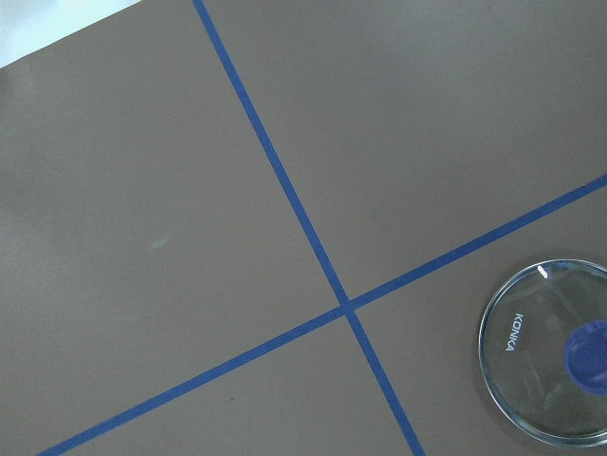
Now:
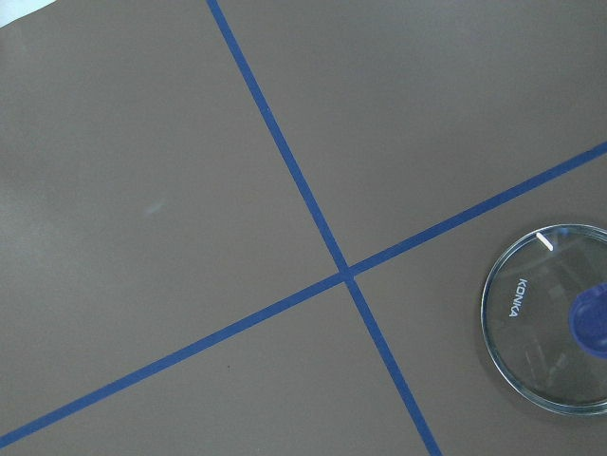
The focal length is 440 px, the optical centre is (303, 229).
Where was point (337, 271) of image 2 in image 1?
[338, 304]
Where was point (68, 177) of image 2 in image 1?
[75, 211]
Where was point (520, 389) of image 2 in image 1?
[516, 422]
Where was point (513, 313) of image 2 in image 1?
[510, 348]
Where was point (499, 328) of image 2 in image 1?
[496, 361]
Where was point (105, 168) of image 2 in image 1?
[111, 203]
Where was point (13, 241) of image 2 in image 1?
[21, 275]
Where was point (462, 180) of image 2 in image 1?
[460, 216]
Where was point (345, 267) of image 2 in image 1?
[346, 300]
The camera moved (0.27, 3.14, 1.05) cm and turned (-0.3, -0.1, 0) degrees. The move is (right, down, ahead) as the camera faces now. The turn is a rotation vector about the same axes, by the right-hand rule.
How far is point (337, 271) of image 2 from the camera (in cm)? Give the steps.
Same point in image 1: (338, 304)
Lens distortion: small
With the camera's turn undone = (338, 304) rotated by (0.3, 0.1, 0) degrees = (339, 302)
Disparity in y = 302 - 271 = 31 px
Pixels from centre = 302 - 229 = 73 px
Depth = (focal length * move down - pixels from centre * move ahead) / disparity = (440 * 3.14 - 73 * 1.05) / 31 = (1381.6 - 76.65) / 31 = 1304.95 / 31 = 42.1 cm
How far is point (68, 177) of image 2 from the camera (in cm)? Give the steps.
Same point in image 1: (75, 211)
Lens distortion: small
With the camera's turn undone = (75, 211) rotated by (0.3, 0.1, 0) degrees = (76, 209)
Disparity in y = 209 - 177 = 32 px
Pixels from centre = 209 - 229 = -20 px
Depth = (focal length * move down - pixels from centre * move ahead) / disparity = (440 * 3.14 - (-20) * 1.05) / 32 = (1381.6 - (-21)) / 32 = 1402.6 / 32 = 43.8 cm
